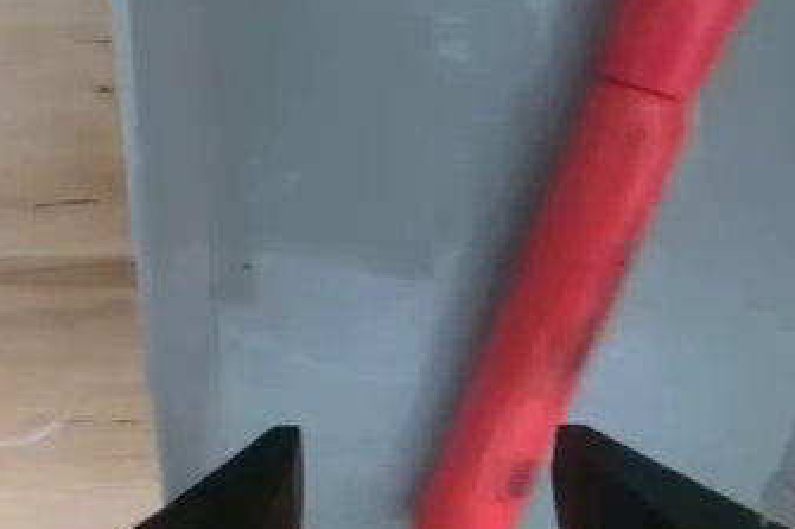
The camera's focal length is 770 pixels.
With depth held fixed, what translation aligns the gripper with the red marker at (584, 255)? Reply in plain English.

Shift 2.5 cm right and 2.5 cm up.

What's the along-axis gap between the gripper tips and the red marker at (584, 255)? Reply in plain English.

Estimated 2.4 cm.

